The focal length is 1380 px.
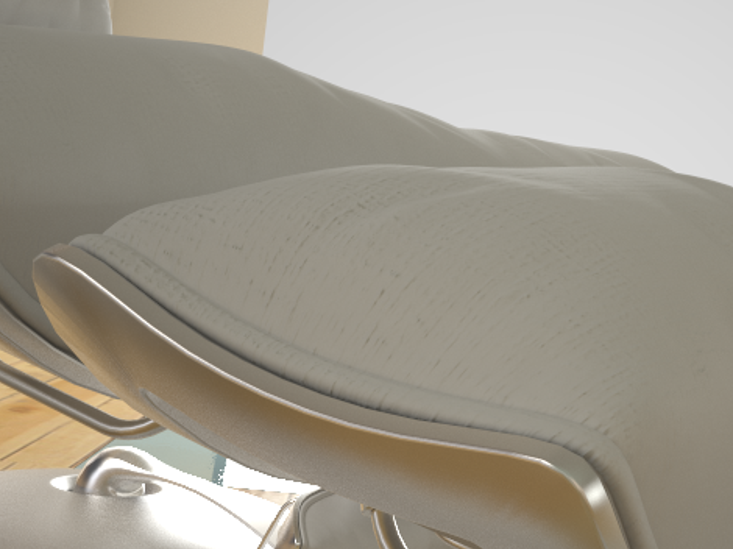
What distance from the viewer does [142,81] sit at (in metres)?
0.35

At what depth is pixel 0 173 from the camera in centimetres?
30

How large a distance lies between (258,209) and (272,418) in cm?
4

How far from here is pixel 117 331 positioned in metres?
0.25

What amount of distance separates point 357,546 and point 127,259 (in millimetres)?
950

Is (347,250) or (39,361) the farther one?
(39,361)

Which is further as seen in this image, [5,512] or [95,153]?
[5,512]

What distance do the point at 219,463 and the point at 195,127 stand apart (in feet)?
5.81

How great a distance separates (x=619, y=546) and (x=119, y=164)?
175 millimetres

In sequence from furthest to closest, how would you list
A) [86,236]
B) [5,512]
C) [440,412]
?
[5,512] > [86,236] > [440,412]

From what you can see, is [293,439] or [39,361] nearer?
[293,439]

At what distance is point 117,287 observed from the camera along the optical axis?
0.25 meters

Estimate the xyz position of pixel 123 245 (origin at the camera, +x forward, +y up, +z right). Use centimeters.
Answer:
(26, 1, -4)

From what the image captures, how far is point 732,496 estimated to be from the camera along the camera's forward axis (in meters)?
0.23

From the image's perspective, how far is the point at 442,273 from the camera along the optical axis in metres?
0.23

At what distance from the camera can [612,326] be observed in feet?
0.71

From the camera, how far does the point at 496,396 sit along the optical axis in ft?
0.69

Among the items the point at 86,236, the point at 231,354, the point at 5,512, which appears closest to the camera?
the point at 231,354

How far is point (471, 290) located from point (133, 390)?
0.25 ft

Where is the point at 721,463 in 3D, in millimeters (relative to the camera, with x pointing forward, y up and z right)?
(227, -32, 59)

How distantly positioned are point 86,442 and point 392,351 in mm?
2006

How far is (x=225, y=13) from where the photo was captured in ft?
22.7

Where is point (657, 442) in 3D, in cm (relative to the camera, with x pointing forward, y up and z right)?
(21, -3, 4)
